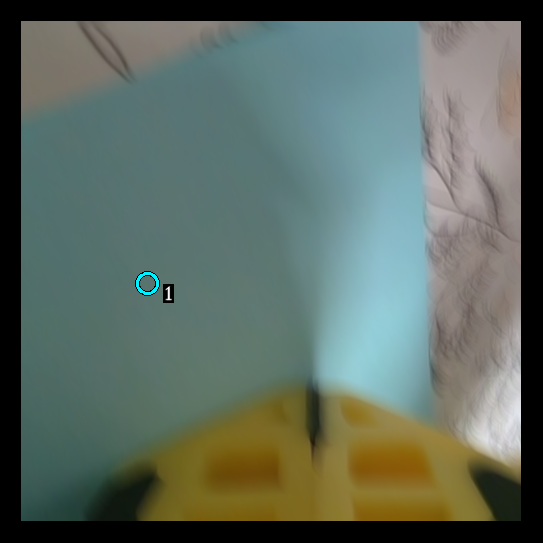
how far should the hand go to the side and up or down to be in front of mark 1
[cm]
left by 2.1 cm / up by 3.9 cm
